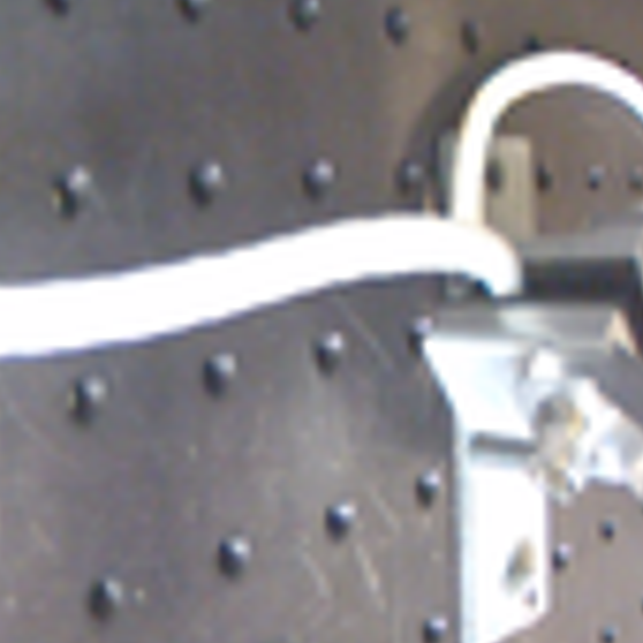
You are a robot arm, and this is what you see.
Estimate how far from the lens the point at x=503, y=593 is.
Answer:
Around 187 mm.
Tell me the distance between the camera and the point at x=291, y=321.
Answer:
Around 154 mm.
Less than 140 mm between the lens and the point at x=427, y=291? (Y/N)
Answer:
N.
